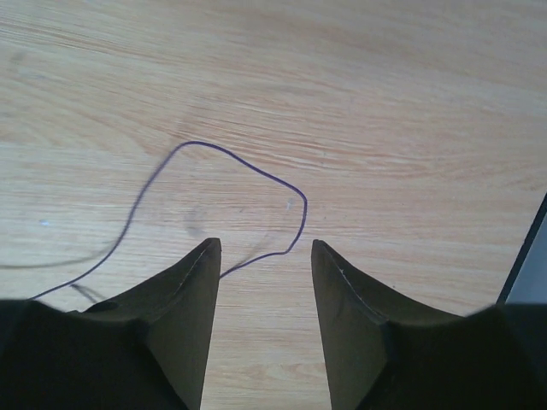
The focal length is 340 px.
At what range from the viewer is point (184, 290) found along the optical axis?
87 mm

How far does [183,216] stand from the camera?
0.801ft

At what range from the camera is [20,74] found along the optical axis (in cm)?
19.3

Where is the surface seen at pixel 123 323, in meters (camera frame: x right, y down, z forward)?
(-0.024, 0.018, 0.052)

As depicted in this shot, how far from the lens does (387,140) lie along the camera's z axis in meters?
0.248

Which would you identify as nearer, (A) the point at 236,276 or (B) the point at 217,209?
(B) the point at 217,209

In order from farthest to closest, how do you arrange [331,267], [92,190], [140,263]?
[140,263] > [92,190] > [331,267]

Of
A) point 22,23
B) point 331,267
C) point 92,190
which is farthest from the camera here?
point 92,190

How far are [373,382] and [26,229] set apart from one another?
25.1 centimetres

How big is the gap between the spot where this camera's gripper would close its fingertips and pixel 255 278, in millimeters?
134

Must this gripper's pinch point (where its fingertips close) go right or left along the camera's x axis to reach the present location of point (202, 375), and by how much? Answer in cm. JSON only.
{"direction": "left", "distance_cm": 1.9}

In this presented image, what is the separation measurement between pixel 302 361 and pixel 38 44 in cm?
32.1

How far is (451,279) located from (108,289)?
300 millimetres

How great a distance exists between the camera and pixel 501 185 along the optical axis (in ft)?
0.923

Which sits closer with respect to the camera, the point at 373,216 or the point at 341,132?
the point at 341,132

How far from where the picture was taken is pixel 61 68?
19.5cm

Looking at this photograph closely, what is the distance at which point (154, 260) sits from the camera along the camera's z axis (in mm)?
254

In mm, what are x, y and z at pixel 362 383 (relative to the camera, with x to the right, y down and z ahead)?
(19, 38, 71)

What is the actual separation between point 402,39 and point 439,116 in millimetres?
63

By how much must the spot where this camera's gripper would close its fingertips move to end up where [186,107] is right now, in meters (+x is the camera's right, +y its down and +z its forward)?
(-0.051, -0.082, 0.066)

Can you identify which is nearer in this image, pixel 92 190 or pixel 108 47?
pixel 108 47

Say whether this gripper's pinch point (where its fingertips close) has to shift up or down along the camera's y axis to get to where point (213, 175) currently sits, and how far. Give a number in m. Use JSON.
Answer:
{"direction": "up", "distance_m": 0.040}

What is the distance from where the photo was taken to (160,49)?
200 mm

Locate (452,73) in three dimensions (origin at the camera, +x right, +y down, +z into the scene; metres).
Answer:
(0.126, -0.094, 0.236)

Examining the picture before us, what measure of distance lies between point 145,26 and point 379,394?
21.4 cm

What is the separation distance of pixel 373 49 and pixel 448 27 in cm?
5.3

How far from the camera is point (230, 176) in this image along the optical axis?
239 mm
